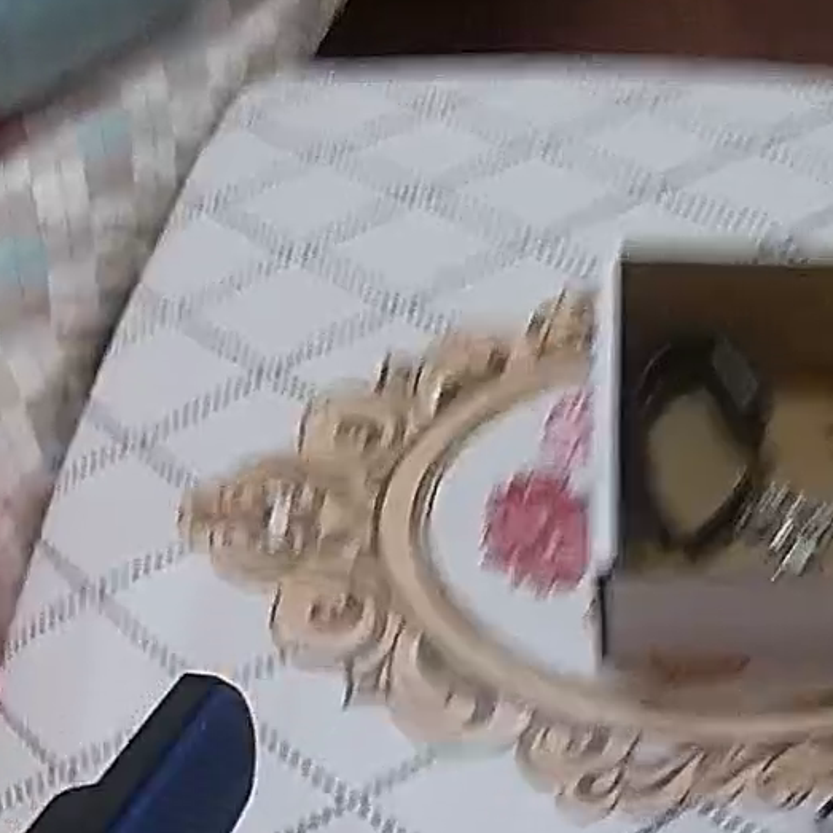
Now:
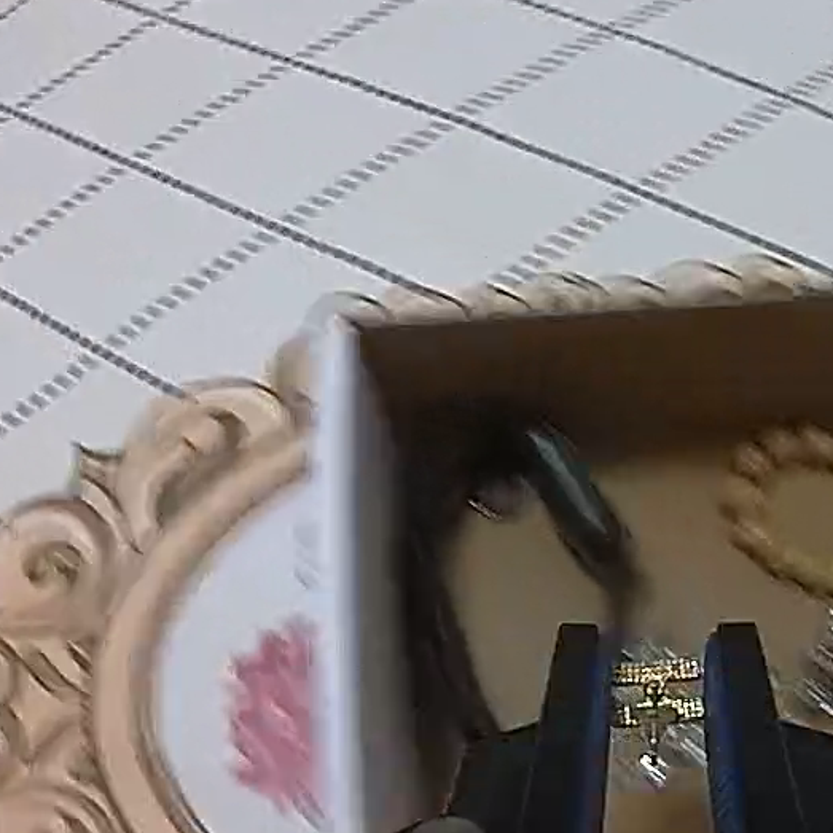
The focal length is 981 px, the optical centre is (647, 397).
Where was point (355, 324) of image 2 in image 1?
[622, 254]
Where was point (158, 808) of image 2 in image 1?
[420, 585]
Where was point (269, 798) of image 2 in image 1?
[508, 578]
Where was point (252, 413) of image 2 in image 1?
[512, 345]
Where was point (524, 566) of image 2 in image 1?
[693, 448]
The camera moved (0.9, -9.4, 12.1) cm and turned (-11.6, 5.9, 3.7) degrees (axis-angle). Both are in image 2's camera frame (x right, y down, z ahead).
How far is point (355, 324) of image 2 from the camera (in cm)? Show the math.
In image 1: (622, 254)
Lens distortion: too large to triangulate
Depth by eye ≈ 18.0 cm
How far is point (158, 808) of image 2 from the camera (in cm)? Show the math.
In image 1: (420, 585)
Lens distortion: too large to triangulate
Depth by eye ≈ 19.9 cm
